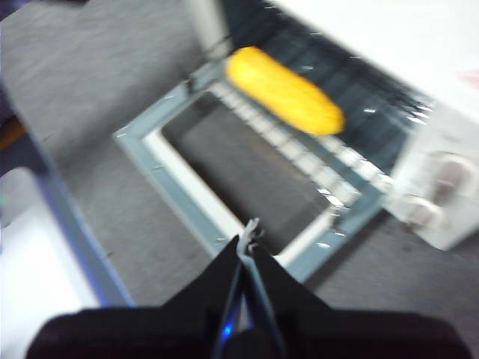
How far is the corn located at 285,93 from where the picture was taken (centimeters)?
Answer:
33 centimeters.
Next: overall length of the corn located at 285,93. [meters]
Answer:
0.14 meters.
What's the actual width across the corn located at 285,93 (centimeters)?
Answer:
4 centimeters.
